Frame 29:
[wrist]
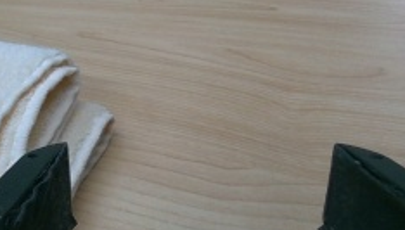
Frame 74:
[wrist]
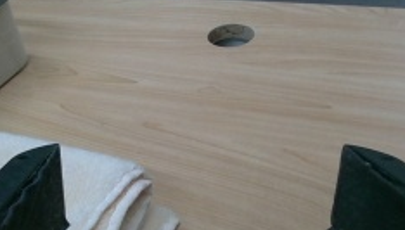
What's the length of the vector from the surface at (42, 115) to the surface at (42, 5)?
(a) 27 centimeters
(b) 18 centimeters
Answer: a
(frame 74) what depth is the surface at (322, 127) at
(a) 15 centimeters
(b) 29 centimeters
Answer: b
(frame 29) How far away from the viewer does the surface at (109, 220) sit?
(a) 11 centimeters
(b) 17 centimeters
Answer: b
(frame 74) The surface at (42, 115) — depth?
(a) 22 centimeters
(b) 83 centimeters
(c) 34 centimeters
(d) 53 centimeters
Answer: c
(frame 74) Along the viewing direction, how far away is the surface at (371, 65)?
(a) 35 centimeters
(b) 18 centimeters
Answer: a
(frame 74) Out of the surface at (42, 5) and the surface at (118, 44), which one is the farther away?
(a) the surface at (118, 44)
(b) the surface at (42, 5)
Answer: b
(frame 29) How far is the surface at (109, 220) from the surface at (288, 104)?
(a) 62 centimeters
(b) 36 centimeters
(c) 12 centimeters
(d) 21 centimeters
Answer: c
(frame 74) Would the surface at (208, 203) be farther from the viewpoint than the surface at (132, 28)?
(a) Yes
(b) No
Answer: b
